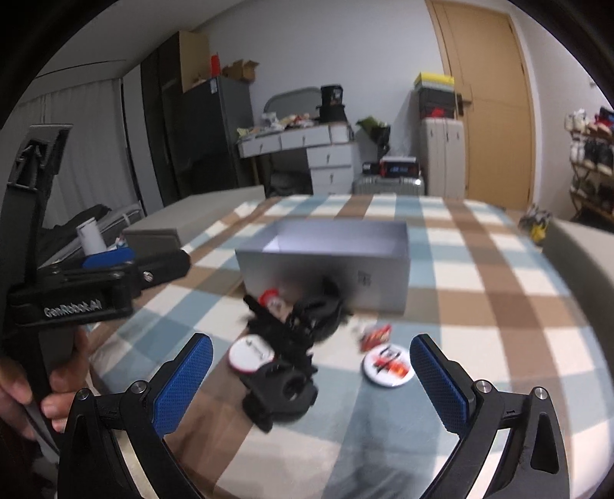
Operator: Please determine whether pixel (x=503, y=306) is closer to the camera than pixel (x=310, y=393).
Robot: No.
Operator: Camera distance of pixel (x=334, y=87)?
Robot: 52.7 inches.
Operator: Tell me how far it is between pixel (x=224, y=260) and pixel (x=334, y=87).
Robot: 63.7 inches.
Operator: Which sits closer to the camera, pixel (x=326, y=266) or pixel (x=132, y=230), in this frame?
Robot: Pixel (x=326, y=266).
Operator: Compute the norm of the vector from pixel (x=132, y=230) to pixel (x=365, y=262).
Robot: 28.9 inches.
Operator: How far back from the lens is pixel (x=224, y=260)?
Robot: 15.0 inches.
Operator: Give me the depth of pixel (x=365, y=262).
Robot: 8.1 inches.
